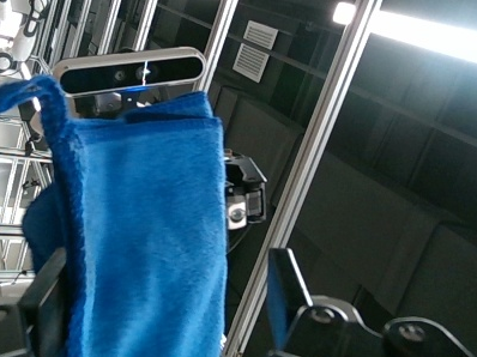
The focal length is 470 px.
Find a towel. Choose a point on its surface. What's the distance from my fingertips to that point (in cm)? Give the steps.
Where the fingertips would meet: pixel (173, 286), depth ≈ 16.4 cm
Towel: pixel (133, 204), depth ≈ 17.0 cm
Ahead = object depth - fingertip depth = 17.0 - 16.4 = 0.6 cm
Right of the fingertips ≈ -1.5 cm
Down from the fingertips ≈ -2.8 cm
Distance = √(ahead² + right² + down²) = √(0.6² + (-1.5)² + (-2.8)²) = 3.2 cm
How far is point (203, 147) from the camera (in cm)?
18.6
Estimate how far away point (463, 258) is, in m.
2.136
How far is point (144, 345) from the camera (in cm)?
16.3
